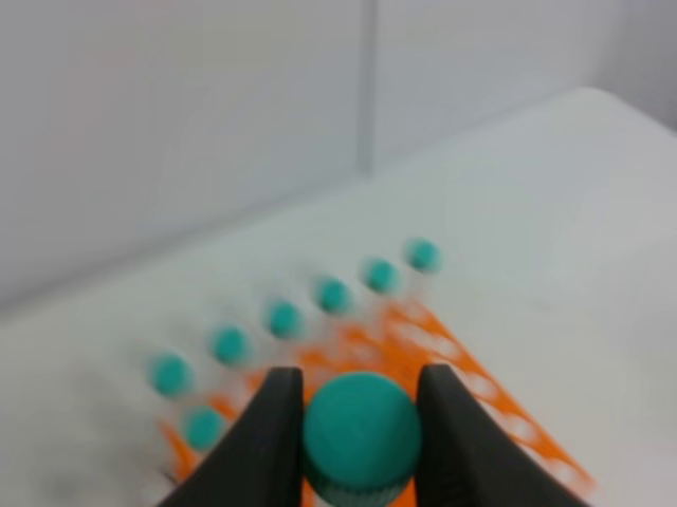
<question>Does the spot at (381,233) fall at a range of less than 90 cm from the camera?</question>
<answer>yep</answer>
<question>depth check: the spot at (2,33) vs the orange test tube rack near (502,406), which is farther</question>
<answer>Looks like the orange test tube rack near (502,406).</answer>
<question>The spot at (505,56) is how far from the camera? No need to be exact.</question>
<answer>About 69 cm.</answer>
<question>What depth does the camera see the spot at (41,250) at? No need to be exact.</question>
<answer>Roughly 51 cm.</answer>
<question>How much is the distance from the spot at (560,395) to the orange test tube rack near (502,406)? No need to be exact.</question>
<answer>5 cm</answer>
<question>How far away does the spot at (560,395) sit from the point where this was shot? No need to be exact.</question>
<answer>It's roughly 49 cm from the lens.</answer>
<question>Depth to the spot at (81,205), please. No need to be exact.</question>
<answer>The camera is 50 cm from the spot at (81,205).</answer>
